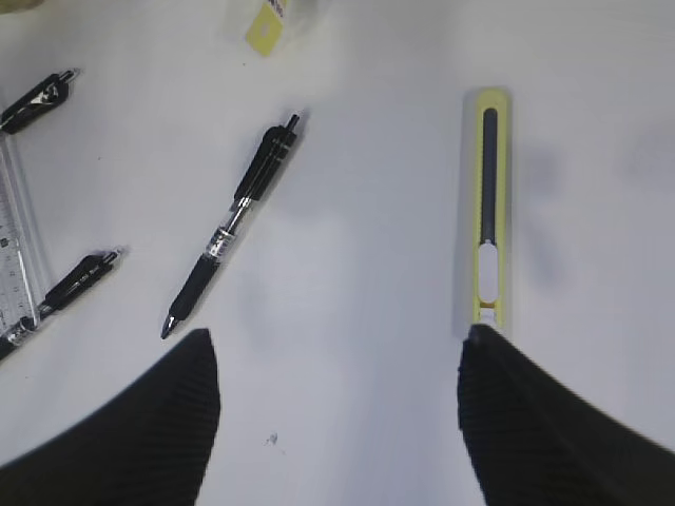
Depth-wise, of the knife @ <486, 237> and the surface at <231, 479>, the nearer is the knife @ <486, 237>.
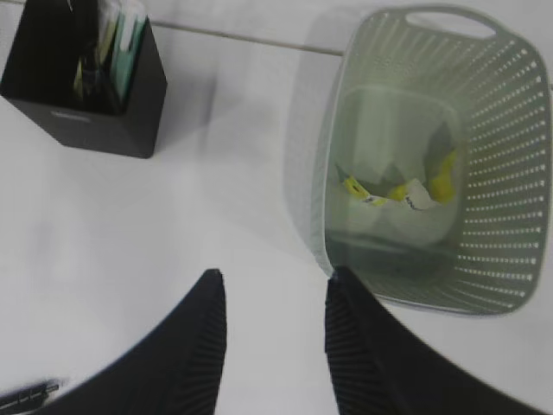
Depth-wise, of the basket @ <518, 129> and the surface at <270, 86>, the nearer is the basket @ <518, 129>.
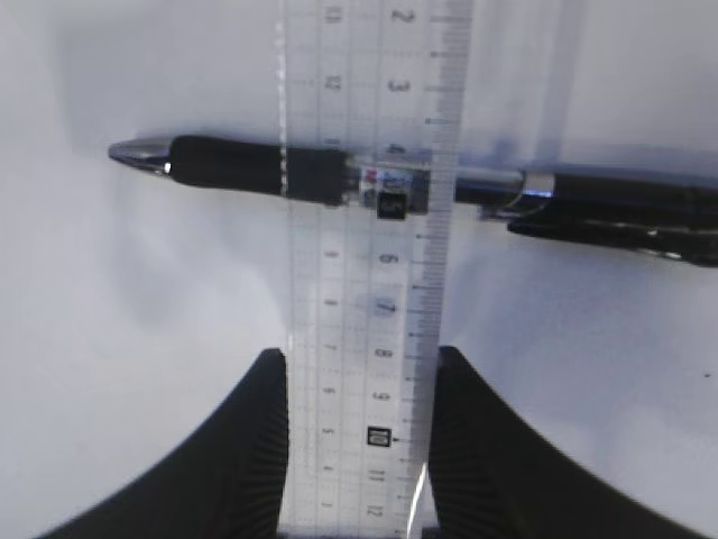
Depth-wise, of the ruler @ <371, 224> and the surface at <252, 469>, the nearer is the surface at <252, 469>.
